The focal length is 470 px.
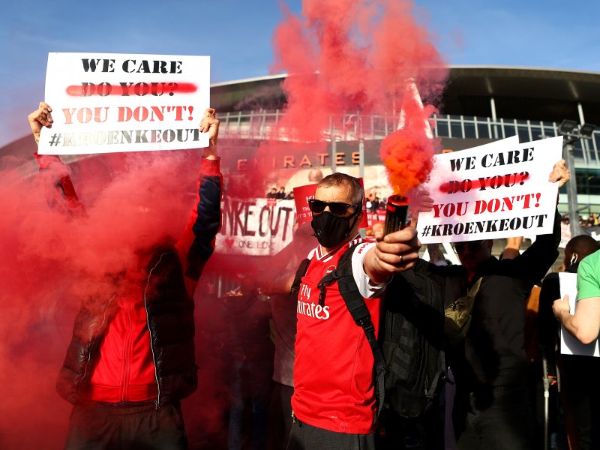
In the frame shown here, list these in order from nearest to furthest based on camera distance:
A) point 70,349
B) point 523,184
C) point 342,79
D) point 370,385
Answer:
point 370,385
point 70,349
point 523,184
point 342,79

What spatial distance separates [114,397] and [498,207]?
3.11m

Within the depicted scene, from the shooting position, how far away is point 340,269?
93.8 inches

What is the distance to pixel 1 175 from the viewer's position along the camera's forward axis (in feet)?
11.8

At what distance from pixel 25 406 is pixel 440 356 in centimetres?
294

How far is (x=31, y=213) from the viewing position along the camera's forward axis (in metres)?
3.32

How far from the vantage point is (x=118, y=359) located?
9.26 ft

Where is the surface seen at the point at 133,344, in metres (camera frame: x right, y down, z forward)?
(-0.99, 0.72, 2.84)

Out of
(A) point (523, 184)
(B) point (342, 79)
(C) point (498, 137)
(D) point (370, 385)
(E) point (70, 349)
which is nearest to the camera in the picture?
(D) point (370, 385)

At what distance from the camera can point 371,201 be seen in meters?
21.7

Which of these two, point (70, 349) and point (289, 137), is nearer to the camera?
point (70, 349)

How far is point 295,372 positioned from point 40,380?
207 centimetres

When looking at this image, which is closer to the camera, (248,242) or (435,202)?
(435,202)

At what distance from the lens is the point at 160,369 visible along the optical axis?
9.23 feet

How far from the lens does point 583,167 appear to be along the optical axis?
38.5 metres

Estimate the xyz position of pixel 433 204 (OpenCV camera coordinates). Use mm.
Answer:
(1163, -179, 4041)

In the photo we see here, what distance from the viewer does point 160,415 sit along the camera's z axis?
2.79 metres

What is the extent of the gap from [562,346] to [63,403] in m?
3.54

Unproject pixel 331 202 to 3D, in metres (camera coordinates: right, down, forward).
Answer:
(0.17, -0.12, 2.48)

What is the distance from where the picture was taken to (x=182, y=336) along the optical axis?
297 cm

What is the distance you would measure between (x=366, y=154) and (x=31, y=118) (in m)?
25.0

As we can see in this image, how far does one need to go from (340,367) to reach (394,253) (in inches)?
37.4

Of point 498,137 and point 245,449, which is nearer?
point 245,449
